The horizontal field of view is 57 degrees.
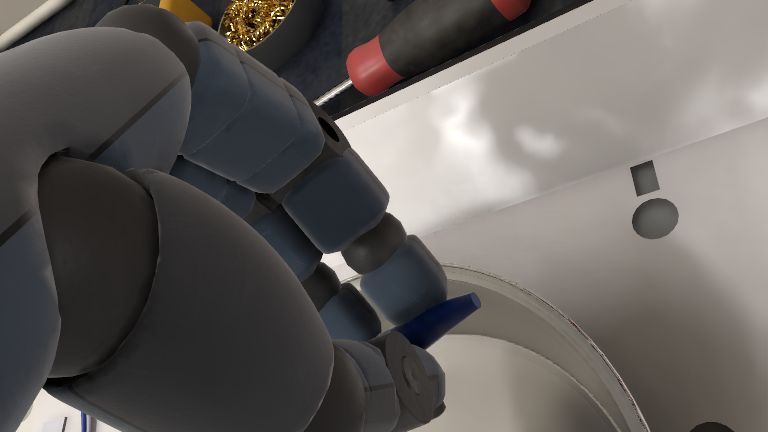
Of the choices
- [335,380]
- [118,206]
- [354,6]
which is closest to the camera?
[118,206]

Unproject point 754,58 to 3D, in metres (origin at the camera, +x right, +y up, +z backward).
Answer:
(0.106, 0.045, -0.202)

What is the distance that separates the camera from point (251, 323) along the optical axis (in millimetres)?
79

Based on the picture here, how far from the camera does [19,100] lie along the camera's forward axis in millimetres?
73

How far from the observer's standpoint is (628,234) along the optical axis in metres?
0.213

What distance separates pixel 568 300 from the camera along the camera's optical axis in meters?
0.214

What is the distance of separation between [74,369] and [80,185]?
0.74 inches

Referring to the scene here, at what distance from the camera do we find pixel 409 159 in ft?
0.833

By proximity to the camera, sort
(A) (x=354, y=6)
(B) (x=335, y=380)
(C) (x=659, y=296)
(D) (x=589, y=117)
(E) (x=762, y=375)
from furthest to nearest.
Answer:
1. (A) (x=354, y=6)
2. (D) (x=589, y=117)
3. (C) (x=659, y=296)
4. (E) (x=762, y=375)
5. (B) (x=335, y=380)

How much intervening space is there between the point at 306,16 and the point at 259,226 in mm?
319

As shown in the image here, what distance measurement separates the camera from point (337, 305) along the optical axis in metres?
0.152

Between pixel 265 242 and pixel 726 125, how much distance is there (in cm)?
17.0

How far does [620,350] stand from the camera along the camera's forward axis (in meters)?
0.199

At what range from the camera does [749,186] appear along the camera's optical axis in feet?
0.650

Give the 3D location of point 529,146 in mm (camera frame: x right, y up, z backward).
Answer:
(48, 23, -235)

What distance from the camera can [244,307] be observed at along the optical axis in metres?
0.078

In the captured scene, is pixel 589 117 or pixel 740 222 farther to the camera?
pixel 589 117

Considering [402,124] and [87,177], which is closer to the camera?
[87,177]

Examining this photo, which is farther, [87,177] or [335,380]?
[335,380]

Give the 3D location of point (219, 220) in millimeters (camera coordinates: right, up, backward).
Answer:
(-18, -1, -79)

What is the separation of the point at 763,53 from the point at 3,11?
2.929 feet

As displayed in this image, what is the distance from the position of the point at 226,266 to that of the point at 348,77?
0.318 m

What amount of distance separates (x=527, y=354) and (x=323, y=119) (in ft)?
0.299
